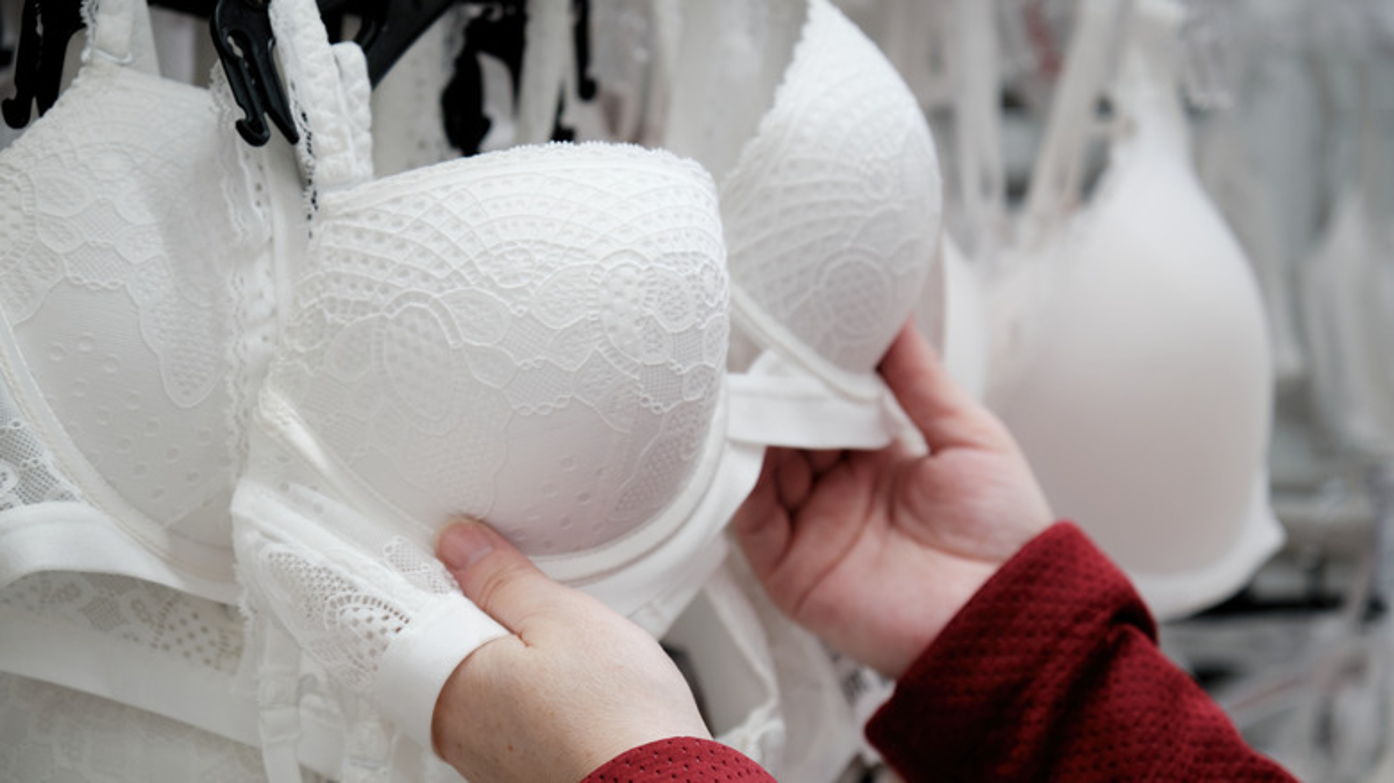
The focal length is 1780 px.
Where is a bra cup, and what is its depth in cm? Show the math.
Location: (517, 338)
Endpoints: (274, 367), (724, 317)
Size in pixels = √((724 − 274)² + (367 − 317)²) = 453 px
Real size ≈ 16.5 cm
Depth = focal length × real size ÷ size in pixels = 1780 × 16.5 ÷ 453 = 64.8 cm
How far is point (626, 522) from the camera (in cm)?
68.8
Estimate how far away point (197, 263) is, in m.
0.671
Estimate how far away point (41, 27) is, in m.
0.679
